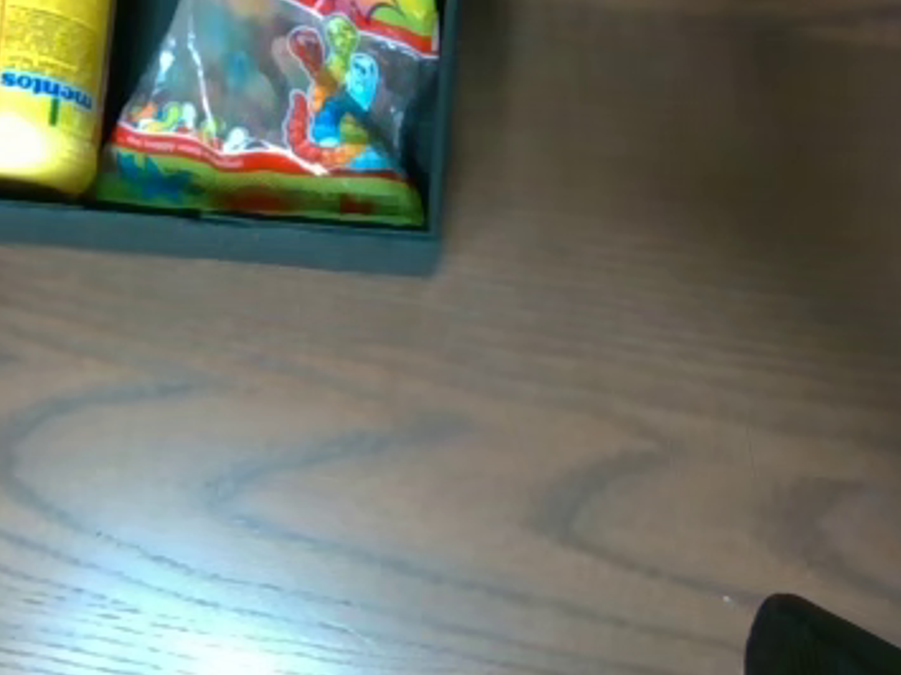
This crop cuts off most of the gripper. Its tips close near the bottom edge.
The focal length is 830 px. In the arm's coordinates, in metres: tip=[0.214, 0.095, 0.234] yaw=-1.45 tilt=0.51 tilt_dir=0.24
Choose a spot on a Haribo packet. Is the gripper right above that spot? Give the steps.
Haribo packet: pixel (257, 128)
Spot straight below the gripper: (374, 495)
Gap right in the image ≈ -0.044 m
Gap up in the image ≈ 0.140 m
Image right, in the arm's axes = (cos(yaw), sin(yaw)) = (cos(-1.45), sin(-1.45)) = (0.121, -0.993)
Image up, in the arm's axes = (-sin(yaw), cos(yaw)) = (0.993, 0.121)
Move = gap right × image right + gap up × image up = -0.044 × (0.121, -0.993) + 0.140 × (0.993, 0.121) = (0.134, 0.061) m
New position = tip + move = (0.214, 0.095) + (0.134, 0.061) = (0.348, 0.156) m
Distance to move = √(0.134² + 0.061²) = 0.147 m
Lined up (within 0.02 m)? 0.147 ≥ 0.02, so no
